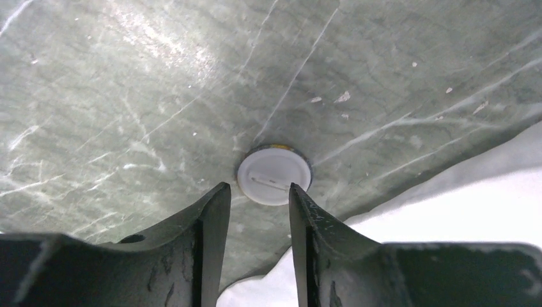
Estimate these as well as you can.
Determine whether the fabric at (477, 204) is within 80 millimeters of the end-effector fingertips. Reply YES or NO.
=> NO
